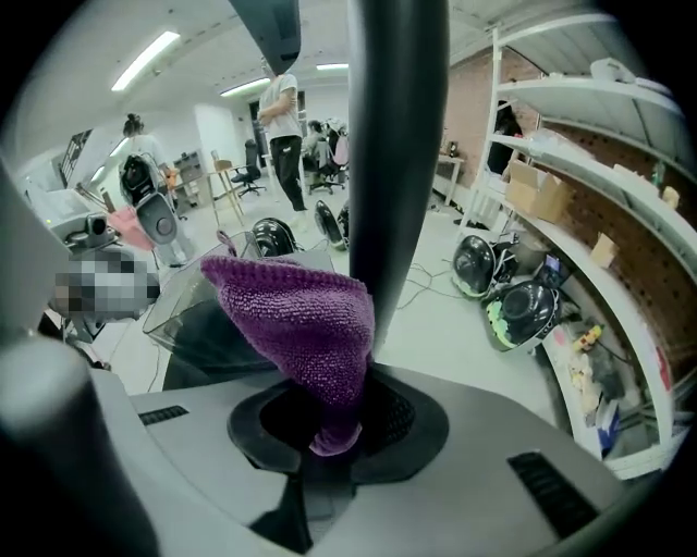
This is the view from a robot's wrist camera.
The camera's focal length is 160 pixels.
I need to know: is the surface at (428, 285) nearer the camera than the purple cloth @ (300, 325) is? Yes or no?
no
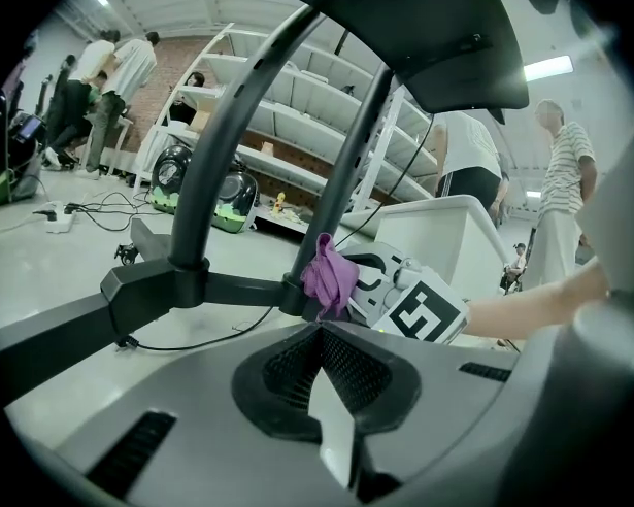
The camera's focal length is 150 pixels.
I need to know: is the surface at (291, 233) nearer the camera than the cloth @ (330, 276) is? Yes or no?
no
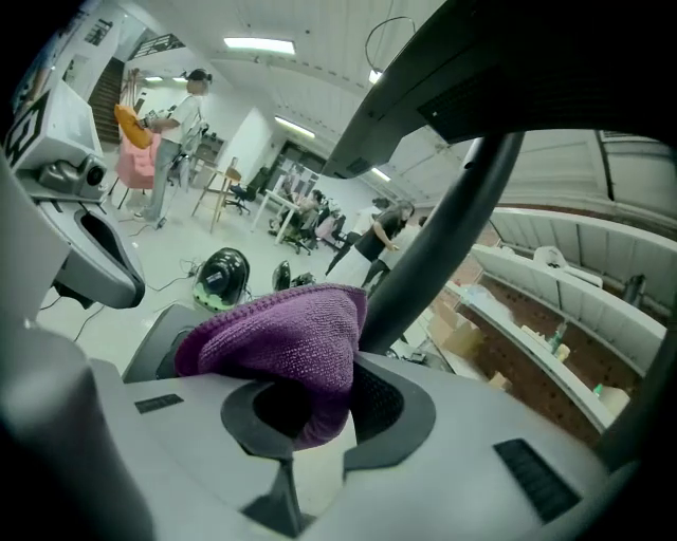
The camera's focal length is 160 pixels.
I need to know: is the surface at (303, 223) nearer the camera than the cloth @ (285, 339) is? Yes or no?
no
